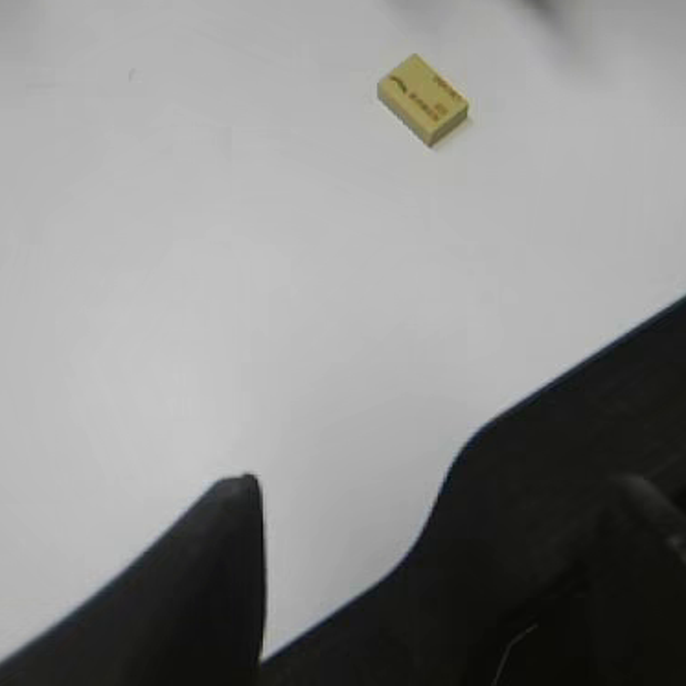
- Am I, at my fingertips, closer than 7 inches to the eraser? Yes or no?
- no
